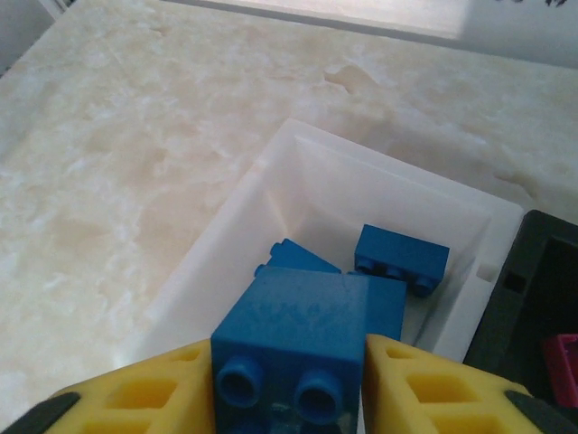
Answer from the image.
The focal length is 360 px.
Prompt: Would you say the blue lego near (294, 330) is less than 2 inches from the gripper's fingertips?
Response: Yes

